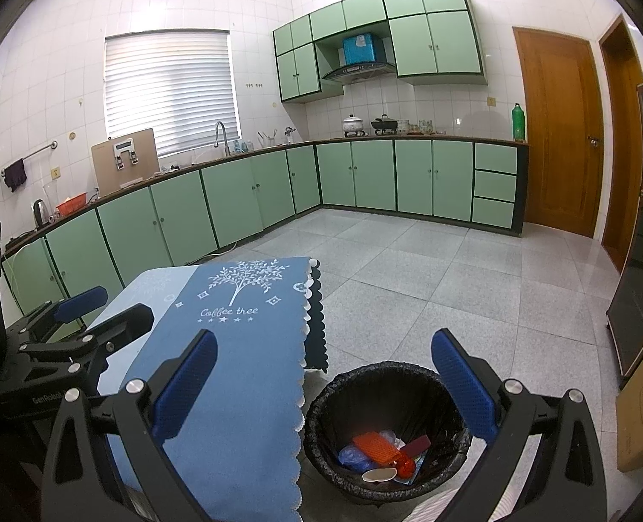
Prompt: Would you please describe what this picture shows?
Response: It shows a tiled kitchen with green cabinets, a table with a blue cloth, a bin holding some rubbish, and black robot grippers in the foreground.

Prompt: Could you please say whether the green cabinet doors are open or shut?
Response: The green cabinet doors are shut.

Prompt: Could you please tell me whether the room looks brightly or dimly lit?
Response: The room looks brightly lit.

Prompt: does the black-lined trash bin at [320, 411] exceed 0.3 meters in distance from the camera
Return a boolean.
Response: true

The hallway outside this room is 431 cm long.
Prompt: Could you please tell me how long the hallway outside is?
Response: The hallway outside is 431 cm long.

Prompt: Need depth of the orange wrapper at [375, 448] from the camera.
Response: 0.501 meters

